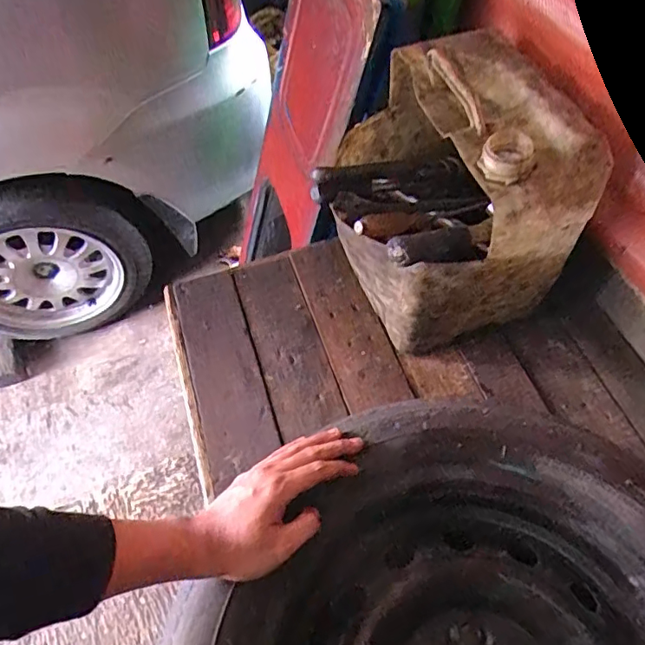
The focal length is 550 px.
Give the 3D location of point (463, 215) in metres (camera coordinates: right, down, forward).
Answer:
(0.197, -0.150, 0.769)

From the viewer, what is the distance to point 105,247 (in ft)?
4.887

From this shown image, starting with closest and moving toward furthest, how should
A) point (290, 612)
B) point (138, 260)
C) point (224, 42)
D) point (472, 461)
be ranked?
point (290, 612) → point (472, 461) → point (224, 42) → point (138, 260)

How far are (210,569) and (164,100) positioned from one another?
117.7cm

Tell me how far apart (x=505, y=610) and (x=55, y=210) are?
4.243 feet

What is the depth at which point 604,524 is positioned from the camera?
50.5 centimetres

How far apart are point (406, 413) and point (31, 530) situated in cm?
33.9

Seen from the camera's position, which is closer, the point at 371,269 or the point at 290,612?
the point at 290,612

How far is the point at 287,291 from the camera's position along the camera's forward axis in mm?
872

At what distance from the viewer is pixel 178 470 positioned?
1346 millimetres

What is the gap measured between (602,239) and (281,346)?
1.489ft

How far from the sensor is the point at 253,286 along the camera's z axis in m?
0.873

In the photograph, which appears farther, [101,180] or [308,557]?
[101,180]

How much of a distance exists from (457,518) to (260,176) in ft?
3.087

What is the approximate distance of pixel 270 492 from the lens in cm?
46.7

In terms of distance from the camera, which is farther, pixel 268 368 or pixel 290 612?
pixel 268 368

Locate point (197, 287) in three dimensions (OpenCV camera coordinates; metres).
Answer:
(-0.198, -0.055, 0.870)

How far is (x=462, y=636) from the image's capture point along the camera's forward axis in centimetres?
49.9

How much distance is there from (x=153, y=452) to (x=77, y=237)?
0.596m

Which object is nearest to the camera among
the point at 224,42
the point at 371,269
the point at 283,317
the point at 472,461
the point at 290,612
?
the point at 290,612

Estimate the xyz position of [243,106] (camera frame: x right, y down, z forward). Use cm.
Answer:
(-20.8, -56.8, 144.6)

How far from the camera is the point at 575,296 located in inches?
30.40

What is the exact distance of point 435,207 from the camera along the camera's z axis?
75.0 cm
